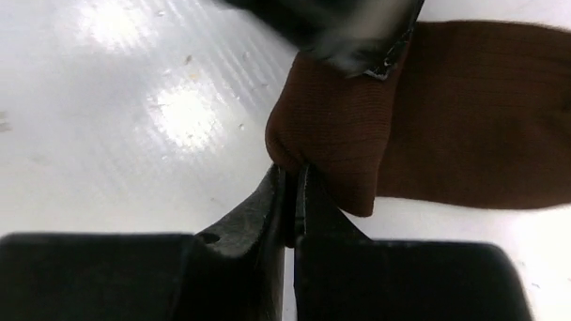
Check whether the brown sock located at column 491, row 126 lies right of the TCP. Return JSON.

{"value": true}

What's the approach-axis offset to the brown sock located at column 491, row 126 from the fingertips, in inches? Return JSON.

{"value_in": 0.7}

